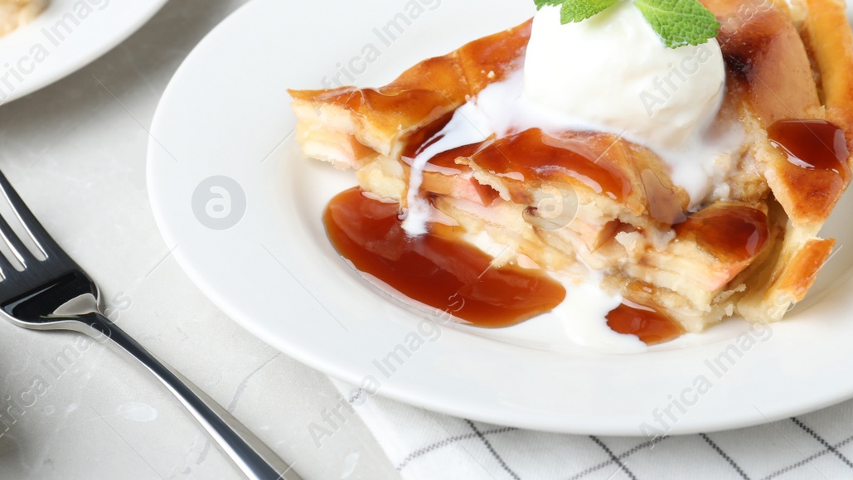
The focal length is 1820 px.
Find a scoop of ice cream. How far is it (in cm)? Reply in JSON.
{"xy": [622, 75], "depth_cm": 40.3}
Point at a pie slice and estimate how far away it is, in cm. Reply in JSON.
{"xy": [624, 178], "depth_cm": 39.4}
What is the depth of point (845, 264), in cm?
39.7
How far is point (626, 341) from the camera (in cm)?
38.4
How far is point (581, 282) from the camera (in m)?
0.400
